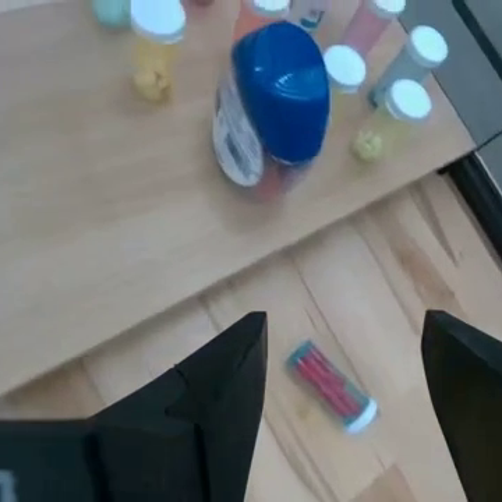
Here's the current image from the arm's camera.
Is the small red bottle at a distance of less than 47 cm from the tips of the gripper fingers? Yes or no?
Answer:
Yes.
